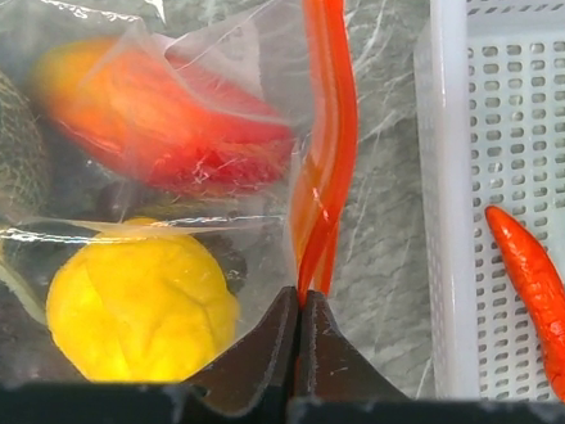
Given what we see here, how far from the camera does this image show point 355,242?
29.0 centimetres

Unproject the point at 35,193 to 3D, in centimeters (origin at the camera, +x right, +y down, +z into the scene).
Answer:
(-11.3, -0.8, 24.2)

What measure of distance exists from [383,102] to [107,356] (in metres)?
0.193

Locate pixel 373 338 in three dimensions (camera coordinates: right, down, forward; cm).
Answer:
(5.6, 7.7, 30.1)

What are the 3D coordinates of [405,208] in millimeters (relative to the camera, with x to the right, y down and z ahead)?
(73, -2, 293)

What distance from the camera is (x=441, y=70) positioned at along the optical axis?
0.578 ft

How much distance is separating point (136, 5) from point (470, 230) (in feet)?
0.623

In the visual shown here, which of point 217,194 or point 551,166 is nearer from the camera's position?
point 217,194

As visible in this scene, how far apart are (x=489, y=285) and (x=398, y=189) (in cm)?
8.7

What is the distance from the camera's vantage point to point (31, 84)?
248 millimetres

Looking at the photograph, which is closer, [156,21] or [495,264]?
[156,21]

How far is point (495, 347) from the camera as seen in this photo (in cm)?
31.0

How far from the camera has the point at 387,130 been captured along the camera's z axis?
28.5 cm

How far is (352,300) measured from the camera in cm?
29.5

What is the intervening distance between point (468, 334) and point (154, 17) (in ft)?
0.682

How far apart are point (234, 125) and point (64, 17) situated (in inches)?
3.65

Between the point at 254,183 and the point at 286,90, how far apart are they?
0.052 meters

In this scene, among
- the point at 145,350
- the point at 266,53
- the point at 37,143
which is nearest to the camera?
the point at 145,350

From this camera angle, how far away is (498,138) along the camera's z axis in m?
0.293

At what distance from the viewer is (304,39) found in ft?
0.876

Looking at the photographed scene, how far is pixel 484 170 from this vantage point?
291mm

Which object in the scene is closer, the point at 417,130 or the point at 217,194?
the point at 217,194

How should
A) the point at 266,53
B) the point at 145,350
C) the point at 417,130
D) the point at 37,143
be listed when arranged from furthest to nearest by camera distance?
1. the point at 417,130
2. the point at 266,53
3. the point at 37,143
4. the point at 145,350
